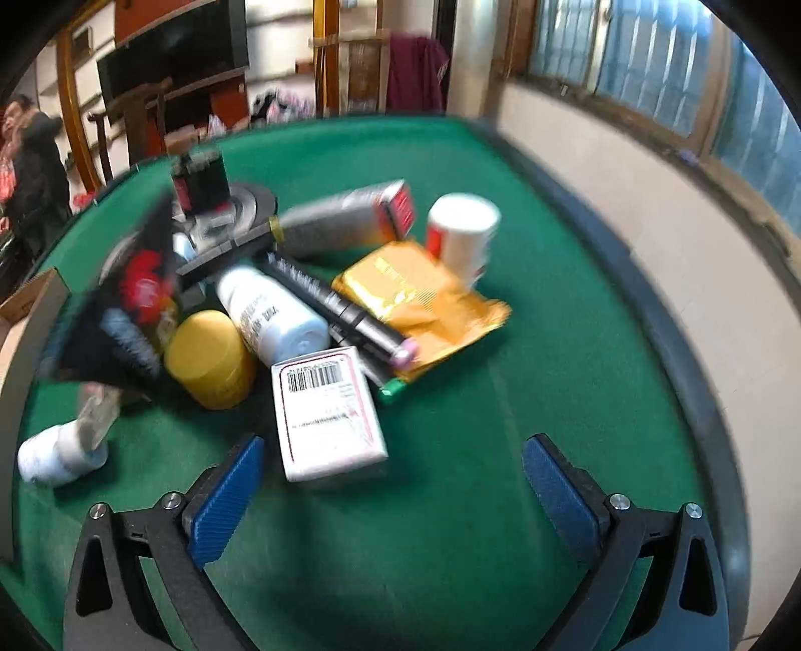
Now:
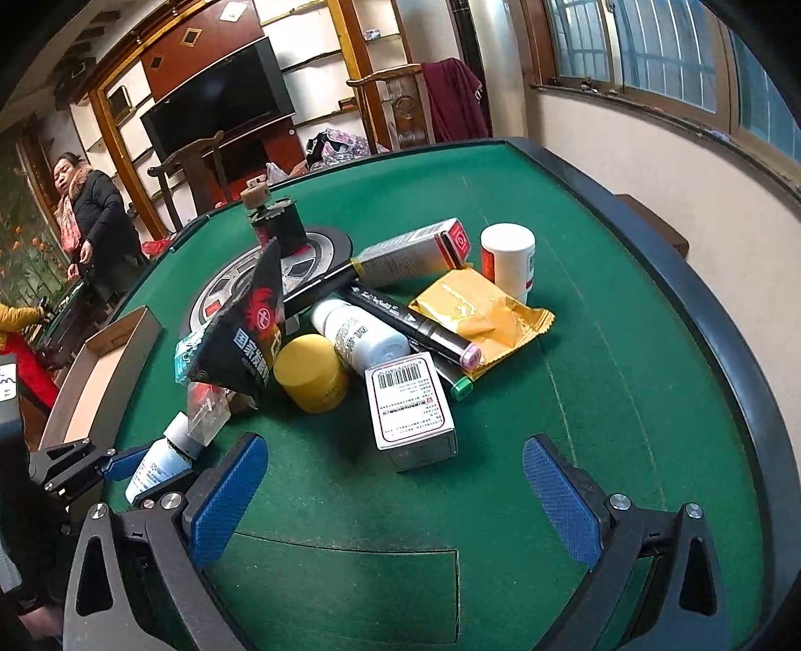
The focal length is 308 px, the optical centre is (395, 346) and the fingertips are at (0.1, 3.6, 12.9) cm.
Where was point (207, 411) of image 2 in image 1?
[93, 406]
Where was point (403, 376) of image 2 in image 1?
[319, 377]
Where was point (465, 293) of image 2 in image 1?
[403, 274]
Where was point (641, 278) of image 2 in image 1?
[598, 279]
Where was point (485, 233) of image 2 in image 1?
[437, 205]
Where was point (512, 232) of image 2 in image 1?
[469, 207]
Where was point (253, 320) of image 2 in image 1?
[130, 296]
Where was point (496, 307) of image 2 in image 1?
[439, 294]
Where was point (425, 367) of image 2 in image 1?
[348, 366]
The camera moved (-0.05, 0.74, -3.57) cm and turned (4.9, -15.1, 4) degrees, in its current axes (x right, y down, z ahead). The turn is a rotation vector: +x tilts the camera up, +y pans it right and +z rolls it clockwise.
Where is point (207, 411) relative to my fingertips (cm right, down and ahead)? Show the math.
Match in image 1: (93, 406)
Lens distortion: too large to triangulate
Depth by eye ≈ 16.7 cm
Right of the camera ≈ -12.1 cm
Down from the camera ≈ 4.2 cm
From the fingertips = (right, down, depth) - fingertips = (-12.1, 4.2, 16.7) - (0.1, 3.6, 12.9) = (-12.2, 0.6, 3.8) cm
Would the fingertips close on that exact spot? no
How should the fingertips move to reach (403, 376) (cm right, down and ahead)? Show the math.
Match in image 1: (319, 377)
Lens distortion: small
With the camera's turn undone = (319, 377) rotated by (-4.9, 15.1, -4) degrees = (404, 405)
Parallax in y = 405 - 376 = 29 px
Pixels from centre = 405 - 346 = 59 px
Depth = (focal length * move down - pixels from centre * move ahead) / parallax = (308 * 0.74 - 59 * (-3.57)) / 29 = (227.92 - (-210.63)) / 29 = 438.55 / 29 = 15.1 cm
Right of the camera = (x - centre x) * depth / focal length = (403 - 395) * 15.1 / 308 = 0.4 cm
Down from the camera = (y - centre y) * depth / focal length = (376 - 346) * 15.1 / 308 = 1.5 cm
From the fingertips = (right, down, depth) - fingertips = (0.4, 1.5, 15.1) - (0.1, 3.6, 12.9) = (0.3, -2.1, 2.2) cm
Would the fingertips close on that exact spot? no
